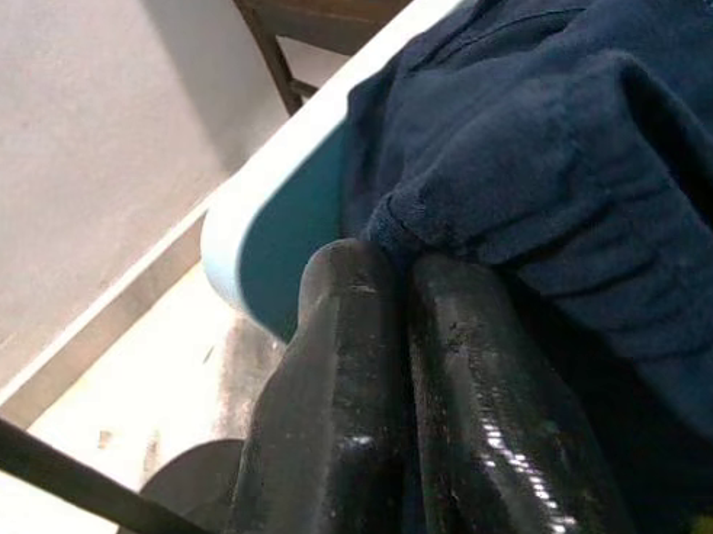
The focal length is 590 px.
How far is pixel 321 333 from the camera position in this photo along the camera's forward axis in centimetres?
6.8

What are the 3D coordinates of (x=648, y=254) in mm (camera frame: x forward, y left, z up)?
(80, -40, 2)

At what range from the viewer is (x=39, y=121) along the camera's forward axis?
0.830 metres

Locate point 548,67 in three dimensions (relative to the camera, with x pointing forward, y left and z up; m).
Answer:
(0.098, -0.032, 0.034)

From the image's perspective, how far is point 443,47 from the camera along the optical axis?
18.4 cm

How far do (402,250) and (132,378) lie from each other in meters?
0.990

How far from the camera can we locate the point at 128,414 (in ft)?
3.101

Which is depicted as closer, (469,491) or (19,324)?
(469,491)

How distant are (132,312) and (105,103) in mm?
359

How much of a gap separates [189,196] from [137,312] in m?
0.223

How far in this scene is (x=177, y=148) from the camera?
3.254ft

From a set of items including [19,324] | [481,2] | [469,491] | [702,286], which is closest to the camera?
[469,491]

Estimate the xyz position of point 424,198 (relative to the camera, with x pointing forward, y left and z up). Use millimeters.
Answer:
(86, -10, 10)

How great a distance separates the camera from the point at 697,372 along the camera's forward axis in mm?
86

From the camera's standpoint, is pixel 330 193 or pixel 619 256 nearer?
pixel 619 256

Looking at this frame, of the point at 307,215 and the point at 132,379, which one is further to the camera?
the point at 132,379

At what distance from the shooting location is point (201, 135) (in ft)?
3.323

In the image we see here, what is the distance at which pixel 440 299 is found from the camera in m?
0.078

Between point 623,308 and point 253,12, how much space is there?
0.876 meters

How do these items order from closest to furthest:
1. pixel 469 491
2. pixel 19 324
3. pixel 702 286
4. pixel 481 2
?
1. pixel 469 491
2. pixel 702 286
3. pixel 481 2
4. pixel 19 324

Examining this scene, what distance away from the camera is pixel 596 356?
9.2 centimetres

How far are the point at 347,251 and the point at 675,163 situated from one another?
47 millimetres

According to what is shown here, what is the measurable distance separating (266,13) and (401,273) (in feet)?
2.738
